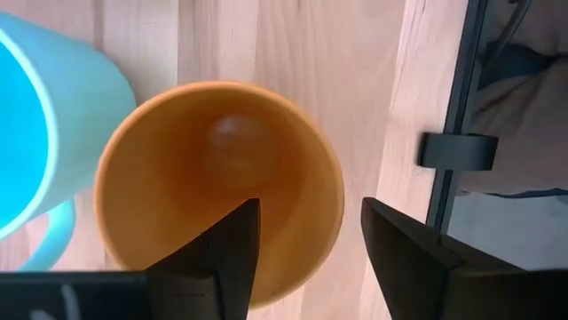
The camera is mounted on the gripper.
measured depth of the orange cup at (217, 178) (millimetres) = 180
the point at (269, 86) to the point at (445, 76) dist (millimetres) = 123
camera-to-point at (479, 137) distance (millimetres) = 205
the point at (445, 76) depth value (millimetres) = 199
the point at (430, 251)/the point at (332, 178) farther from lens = point at (332, 178)
